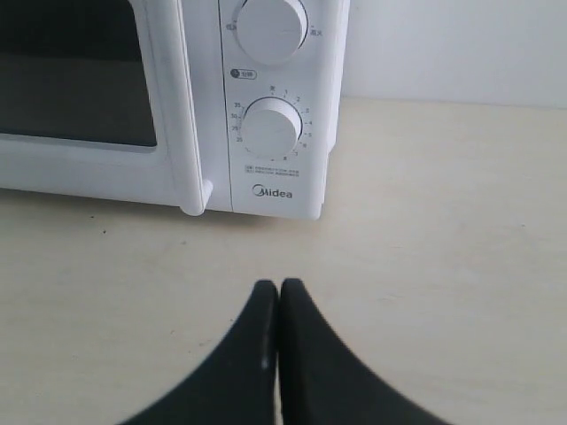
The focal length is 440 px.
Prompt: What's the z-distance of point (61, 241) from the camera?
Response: 394 mm

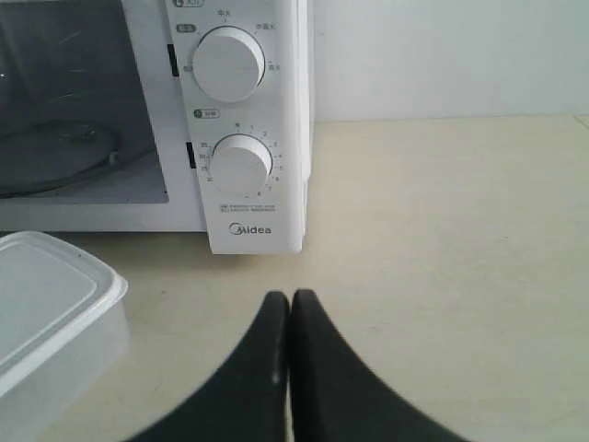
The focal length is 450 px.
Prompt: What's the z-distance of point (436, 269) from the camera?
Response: 393 mm

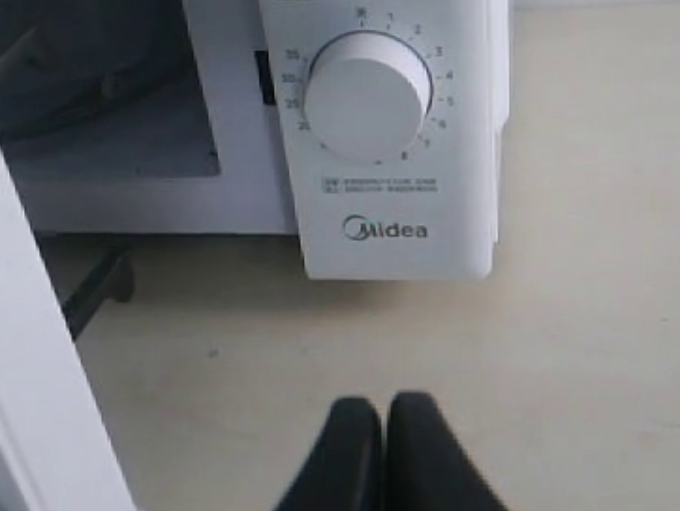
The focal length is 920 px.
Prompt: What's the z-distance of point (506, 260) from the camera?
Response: 427 mm

